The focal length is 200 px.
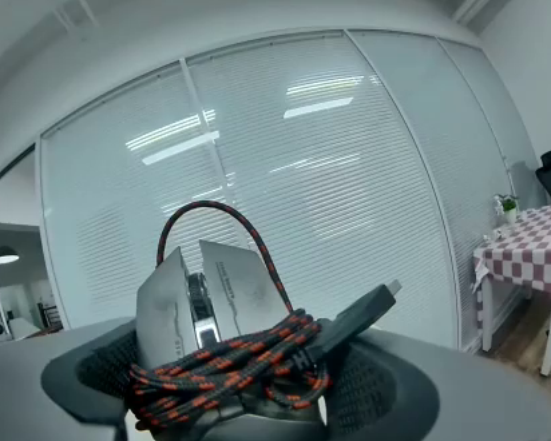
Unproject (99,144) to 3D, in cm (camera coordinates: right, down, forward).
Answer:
(-97.4, -44.2, 82.5)

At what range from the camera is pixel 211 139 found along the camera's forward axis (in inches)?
36.94

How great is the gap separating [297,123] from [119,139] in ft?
3.235

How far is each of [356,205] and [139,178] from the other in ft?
3.665

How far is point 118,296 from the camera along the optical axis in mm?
786

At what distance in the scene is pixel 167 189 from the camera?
88.2cm

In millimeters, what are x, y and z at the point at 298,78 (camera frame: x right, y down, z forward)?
(171, -831, 1064)

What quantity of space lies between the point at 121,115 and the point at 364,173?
140.4cm

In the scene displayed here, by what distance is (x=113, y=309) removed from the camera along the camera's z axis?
2.532 feet

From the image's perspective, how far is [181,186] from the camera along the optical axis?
0.895m

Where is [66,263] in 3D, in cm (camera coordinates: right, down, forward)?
(-114.5, 25.8, 73.6)

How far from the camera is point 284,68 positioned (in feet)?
3.475

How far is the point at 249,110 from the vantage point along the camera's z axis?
994mm

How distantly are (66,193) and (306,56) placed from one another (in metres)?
1.704

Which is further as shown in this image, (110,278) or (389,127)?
(389,127)

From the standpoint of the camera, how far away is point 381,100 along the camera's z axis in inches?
44.69

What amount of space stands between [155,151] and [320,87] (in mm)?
1001

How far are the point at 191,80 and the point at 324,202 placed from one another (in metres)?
0.999

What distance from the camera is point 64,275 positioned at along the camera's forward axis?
28.62 inches
